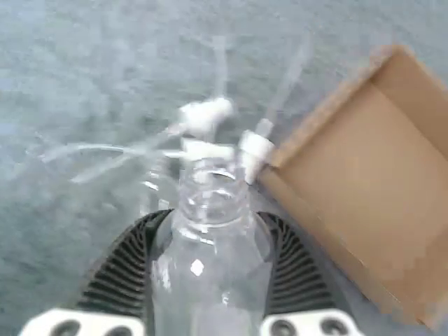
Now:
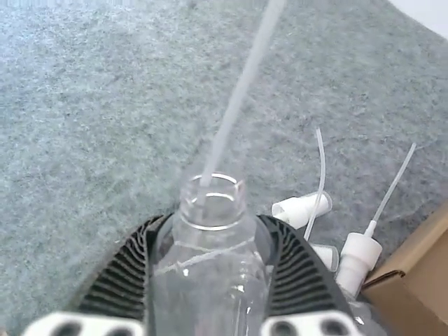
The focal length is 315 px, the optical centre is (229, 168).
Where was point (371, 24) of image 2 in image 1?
out of view
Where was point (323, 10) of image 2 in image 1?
out of view
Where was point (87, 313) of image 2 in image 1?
on the gripper
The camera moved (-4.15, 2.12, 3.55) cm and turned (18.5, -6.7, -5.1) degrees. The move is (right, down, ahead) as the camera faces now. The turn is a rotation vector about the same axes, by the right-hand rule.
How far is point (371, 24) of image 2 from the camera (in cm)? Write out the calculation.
In image 1: out of view, so can't triangulate
Depth by eye ≈ 38.3 cm
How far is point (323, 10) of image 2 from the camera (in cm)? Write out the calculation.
In image 1: out of view, so can't triangulate
Depth by eye ≈ 39.0 cm
